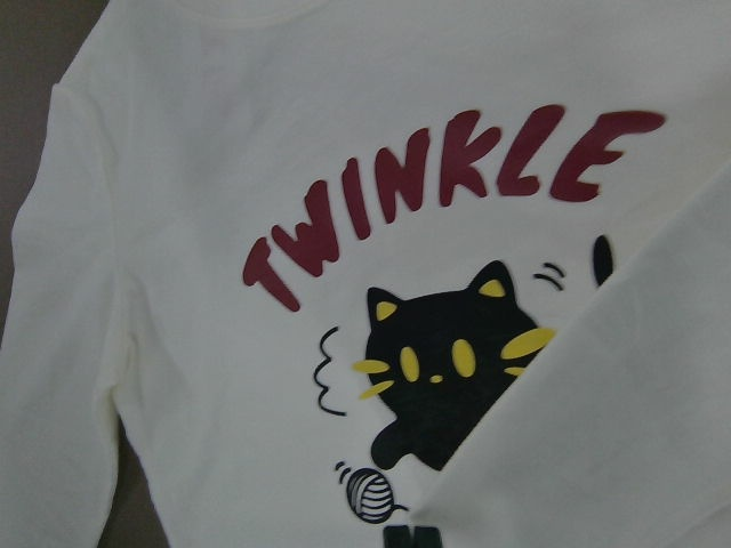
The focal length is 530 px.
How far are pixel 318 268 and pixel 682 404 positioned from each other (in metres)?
0.186

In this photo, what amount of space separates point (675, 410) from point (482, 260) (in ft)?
0.350

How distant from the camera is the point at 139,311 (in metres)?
0.350

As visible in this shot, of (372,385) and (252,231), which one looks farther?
(252,231)

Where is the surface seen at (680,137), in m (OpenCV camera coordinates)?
(0.137, -0.059, 0.230)

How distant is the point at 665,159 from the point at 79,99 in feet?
1.219

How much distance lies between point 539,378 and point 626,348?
0.034m

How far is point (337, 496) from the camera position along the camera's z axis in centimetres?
28.6

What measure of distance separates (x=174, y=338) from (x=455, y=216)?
194 mm

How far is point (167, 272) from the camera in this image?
0.340 m

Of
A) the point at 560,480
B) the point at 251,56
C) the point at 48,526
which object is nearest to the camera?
the point at 560,480

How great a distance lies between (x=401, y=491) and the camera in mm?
271

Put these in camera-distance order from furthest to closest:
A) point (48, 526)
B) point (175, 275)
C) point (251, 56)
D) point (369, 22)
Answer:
point (48, 526) > point (175, 275) > point (251, 56) > point (369, 22)

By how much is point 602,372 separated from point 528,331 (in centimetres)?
6.5

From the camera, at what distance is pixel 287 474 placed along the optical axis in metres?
0.300

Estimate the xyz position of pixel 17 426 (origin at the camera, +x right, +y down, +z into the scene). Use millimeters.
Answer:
(-265, 117, 400)

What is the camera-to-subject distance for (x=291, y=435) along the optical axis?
301 mm

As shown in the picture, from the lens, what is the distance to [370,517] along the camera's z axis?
0.910 ft

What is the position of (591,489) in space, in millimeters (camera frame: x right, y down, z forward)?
(80, 77, 188)

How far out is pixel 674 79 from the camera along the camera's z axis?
22.7 cm

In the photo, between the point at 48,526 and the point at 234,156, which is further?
the point at 48,526

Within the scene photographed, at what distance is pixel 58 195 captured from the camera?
383mm

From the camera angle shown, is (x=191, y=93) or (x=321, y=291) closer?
(x=321, y=291)
